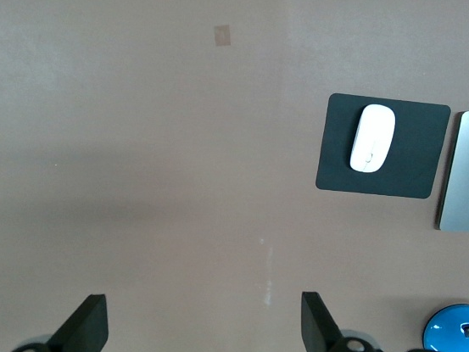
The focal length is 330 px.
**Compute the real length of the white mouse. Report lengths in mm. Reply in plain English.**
Best guess, 110 millimeters.

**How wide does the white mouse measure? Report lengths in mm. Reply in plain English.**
Looks like 58 millimeters.

